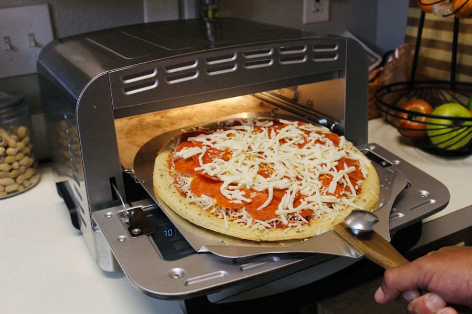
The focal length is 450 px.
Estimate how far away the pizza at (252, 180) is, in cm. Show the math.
Opposite edges: (152, 180), (379, 180)
Real size ≈ 34.0 cm
Size in pixels = 379 − 152 = 227 px
Distance = focal length × real size ÷ size in pixels = 450 × 34.0 ÷ 227 = 67.4 cm
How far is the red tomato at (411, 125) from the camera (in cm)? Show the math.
Opposite edges: (414, 98), (414, 138)
Real size ≈ 9.3 cm
Size in pixels = 138 − 98 = 40 px
Distance = focal length × real size ÷ size in pixels = 450 × 9.3 ÷ 40 = 104.6 cm
